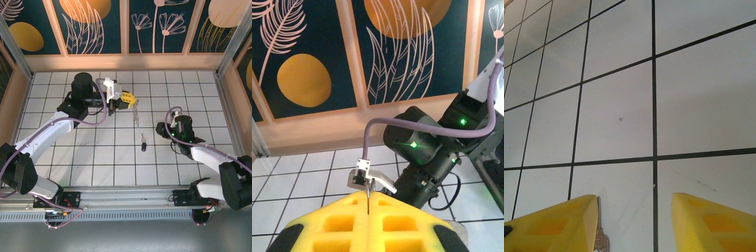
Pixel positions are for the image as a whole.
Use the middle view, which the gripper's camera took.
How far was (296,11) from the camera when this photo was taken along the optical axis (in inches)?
22.05

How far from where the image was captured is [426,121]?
275mm

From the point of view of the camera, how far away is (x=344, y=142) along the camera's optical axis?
2.598ft

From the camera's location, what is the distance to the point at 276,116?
725 mm

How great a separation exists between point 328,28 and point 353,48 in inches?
3.54

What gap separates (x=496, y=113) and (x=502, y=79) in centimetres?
4.6

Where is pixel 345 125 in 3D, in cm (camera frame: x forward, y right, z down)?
(75.3, -11.8, -0.1)

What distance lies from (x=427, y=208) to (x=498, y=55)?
337 mm

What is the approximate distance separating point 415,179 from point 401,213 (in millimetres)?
255

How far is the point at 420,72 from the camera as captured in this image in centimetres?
66.3

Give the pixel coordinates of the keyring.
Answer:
(368,194)

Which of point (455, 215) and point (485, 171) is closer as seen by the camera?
point (455, 215)

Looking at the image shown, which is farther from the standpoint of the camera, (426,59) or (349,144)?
(349,144)

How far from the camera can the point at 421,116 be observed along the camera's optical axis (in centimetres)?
27.6

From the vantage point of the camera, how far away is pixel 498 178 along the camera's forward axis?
50.9 centimetres

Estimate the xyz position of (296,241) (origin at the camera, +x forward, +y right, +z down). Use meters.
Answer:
(0.055, -0.022, 0.032)

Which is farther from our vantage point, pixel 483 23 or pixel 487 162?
pixel 483 23

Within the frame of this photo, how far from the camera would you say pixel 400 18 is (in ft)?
1.908
